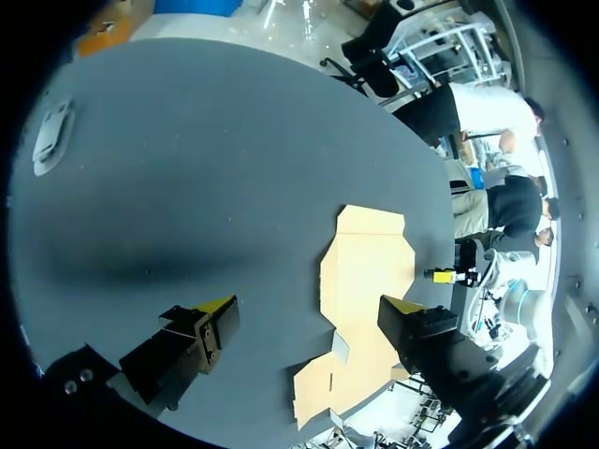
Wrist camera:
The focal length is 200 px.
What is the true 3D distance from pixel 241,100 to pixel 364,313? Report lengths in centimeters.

36.3 cm

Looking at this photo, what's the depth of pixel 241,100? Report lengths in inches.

7.8 in

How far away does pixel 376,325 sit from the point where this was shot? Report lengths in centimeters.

31.7 cm

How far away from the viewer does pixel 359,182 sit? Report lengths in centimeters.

30.6 cm

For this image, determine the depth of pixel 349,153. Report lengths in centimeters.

29.7 cm

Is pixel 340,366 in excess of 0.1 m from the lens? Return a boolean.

true

